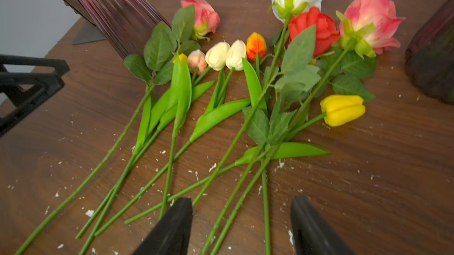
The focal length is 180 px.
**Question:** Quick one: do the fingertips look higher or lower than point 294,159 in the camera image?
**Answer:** Lower

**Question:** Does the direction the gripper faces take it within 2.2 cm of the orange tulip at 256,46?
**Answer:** No

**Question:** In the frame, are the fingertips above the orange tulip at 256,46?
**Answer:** No

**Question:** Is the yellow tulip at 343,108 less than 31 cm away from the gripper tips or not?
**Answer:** Yes

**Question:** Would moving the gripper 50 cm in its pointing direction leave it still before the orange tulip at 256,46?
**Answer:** No

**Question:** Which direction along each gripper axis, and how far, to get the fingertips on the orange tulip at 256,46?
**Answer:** 3.6 cm to the right, 3.3 cm up and 23.1 cm forward

